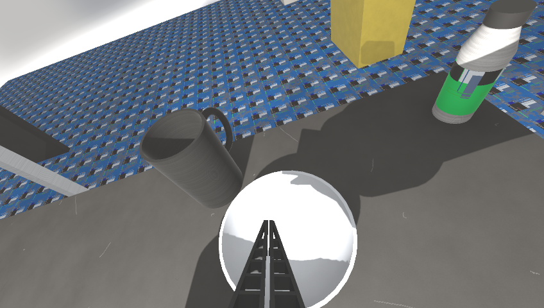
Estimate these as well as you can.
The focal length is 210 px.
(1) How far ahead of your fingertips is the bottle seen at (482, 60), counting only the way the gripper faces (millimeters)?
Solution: 57 mm
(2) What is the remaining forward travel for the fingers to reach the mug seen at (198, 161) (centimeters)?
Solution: 4.9 cm
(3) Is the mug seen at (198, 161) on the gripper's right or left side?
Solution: Left
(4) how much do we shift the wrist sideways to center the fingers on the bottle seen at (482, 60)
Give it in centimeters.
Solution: 21.1 cm right
